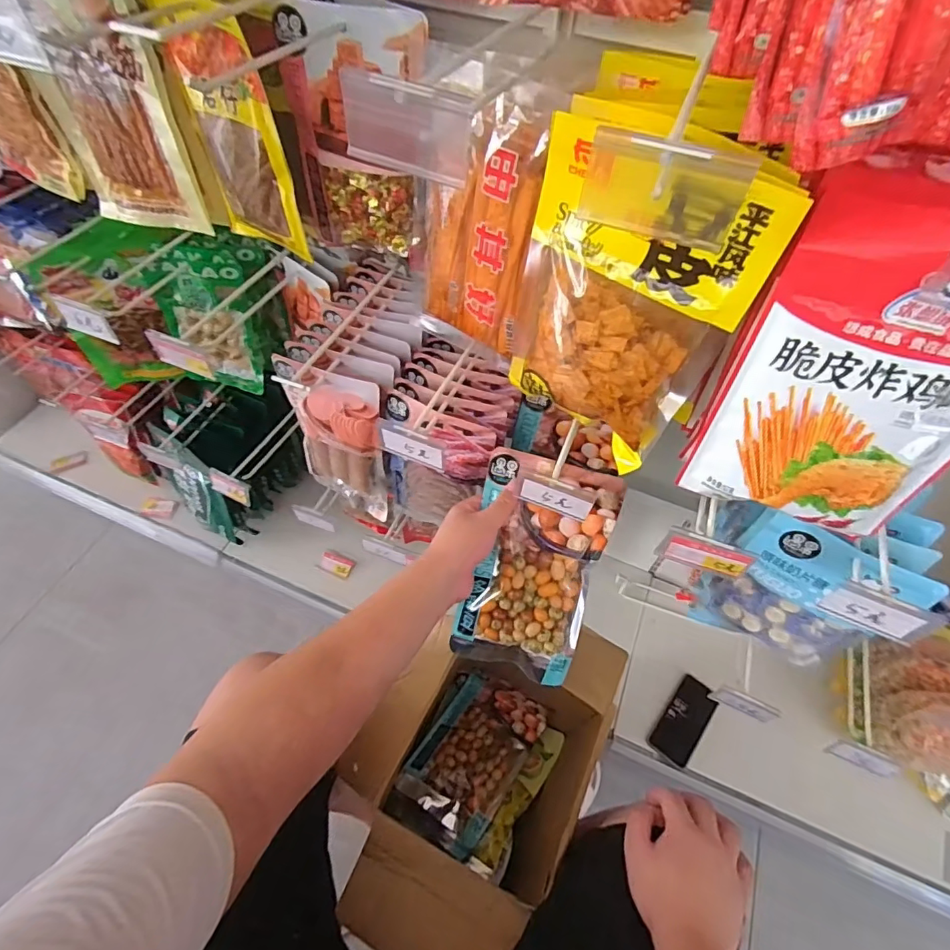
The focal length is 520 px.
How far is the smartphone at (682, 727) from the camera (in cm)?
97.1
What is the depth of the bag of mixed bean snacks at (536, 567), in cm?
58.9
